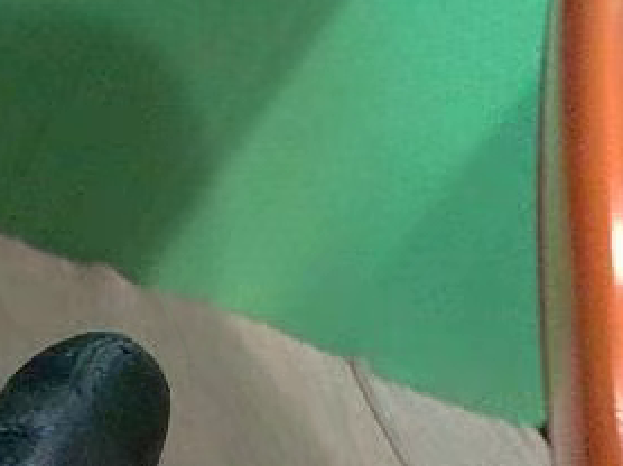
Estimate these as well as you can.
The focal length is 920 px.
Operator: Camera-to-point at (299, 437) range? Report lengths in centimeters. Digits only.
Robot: 41.5
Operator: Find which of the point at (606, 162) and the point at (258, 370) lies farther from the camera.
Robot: point at (258, 370)
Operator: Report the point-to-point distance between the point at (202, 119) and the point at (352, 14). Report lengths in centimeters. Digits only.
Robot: 7.6
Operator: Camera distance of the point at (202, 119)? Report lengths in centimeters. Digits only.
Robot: 38.8
